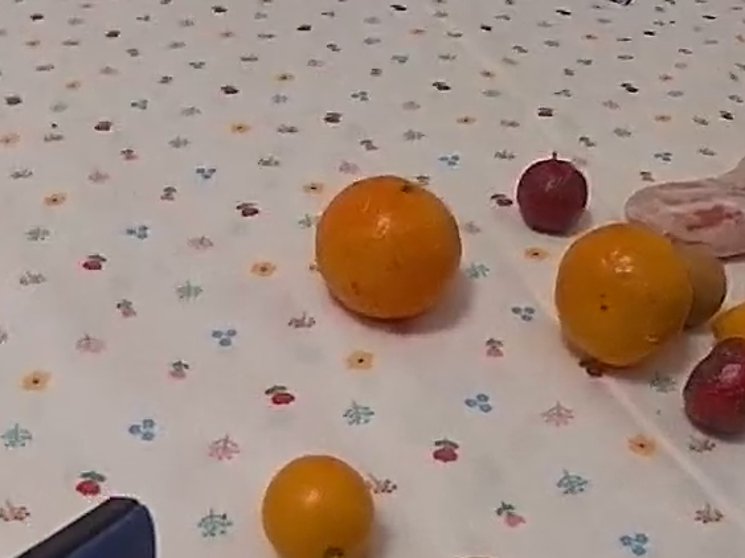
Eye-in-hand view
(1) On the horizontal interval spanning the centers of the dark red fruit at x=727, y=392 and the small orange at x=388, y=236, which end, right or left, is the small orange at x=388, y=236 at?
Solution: left
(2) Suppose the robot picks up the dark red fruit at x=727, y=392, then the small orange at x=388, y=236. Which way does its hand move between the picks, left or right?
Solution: left
